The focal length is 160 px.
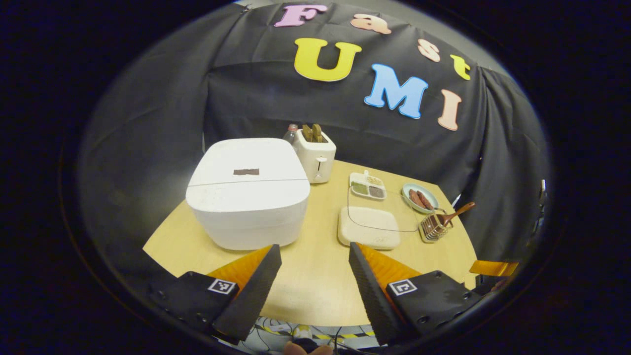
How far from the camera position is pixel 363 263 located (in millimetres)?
105

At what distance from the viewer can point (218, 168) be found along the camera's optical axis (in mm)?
288

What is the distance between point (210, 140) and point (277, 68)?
2.158 ft

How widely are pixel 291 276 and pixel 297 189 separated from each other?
0.237 metres

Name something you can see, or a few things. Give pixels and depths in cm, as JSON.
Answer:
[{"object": "rice cooker", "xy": [249, 192], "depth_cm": 25.7}]

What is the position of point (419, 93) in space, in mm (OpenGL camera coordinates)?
(573, 555, -601)

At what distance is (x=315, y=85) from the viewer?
68.1 centimetres

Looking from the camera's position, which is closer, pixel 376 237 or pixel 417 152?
pixel 376 237

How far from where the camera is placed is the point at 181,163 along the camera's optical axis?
0.660 meters

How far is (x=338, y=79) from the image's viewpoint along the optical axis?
0.643 m

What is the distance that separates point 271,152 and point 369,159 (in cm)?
68.9

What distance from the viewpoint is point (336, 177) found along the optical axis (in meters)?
0.703

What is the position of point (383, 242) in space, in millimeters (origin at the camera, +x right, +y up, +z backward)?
(187, -190, -377)

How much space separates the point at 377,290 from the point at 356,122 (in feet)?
2.815

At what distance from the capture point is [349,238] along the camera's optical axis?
0.387 metres

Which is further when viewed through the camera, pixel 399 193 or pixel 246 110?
pixel 246 110

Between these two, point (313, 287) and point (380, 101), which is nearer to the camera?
point (313, 287)

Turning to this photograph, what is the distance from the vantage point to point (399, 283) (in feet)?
0.206
